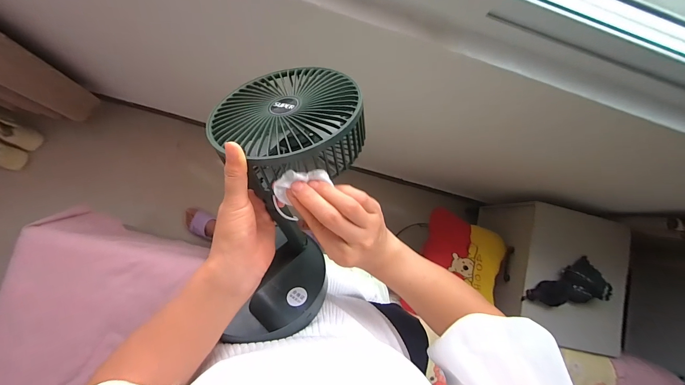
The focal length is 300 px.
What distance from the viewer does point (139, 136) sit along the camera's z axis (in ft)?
4.268

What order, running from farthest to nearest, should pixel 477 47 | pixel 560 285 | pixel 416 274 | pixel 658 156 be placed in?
pixel 560 285
pixel 658 156
pixel 477 47
pixel 416 274

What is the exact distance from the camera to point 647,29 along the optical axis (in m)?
0.535

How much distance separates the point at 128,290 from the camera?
796 mm

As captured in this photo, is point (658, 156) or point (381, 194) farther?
point (381, 194)

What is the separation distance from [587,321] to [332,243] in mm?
1216

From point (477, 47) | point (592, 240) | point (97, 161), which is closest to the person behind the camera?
point (477, 47)

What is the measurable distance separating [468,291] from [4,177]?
67.38 inches

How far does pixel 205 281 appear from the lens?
10.91 inches

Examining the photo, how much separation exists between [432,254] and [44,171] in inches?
63.80

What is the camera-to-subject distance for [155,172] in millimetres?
1398

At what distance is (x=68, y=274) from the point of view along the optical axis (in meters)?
0.765

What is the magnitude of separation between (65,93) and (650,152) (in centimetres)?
181.6

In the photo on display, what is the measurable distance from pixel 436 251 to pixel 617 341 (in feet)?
2.219

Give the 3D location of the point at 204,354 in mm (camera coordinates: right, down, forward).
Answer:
(-142, 166, 309)

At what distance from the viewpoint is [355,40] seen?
124.6 cm

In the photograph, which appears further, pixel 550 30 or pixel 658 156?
pixel 658 156

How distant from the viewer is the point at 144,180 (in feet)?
4.615

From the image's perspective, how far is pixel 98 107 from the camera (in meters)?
1.181

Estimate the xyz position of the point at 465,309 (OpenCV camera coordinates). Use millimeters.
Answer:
(154, 146, 377)

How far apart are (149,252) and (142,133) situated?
0.714m

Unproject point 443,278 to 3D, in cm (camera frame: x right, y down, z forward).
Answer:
(12.6, 10.7, 37.7)

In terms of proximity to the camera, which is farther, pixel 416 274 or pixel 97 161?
pixel 97 161
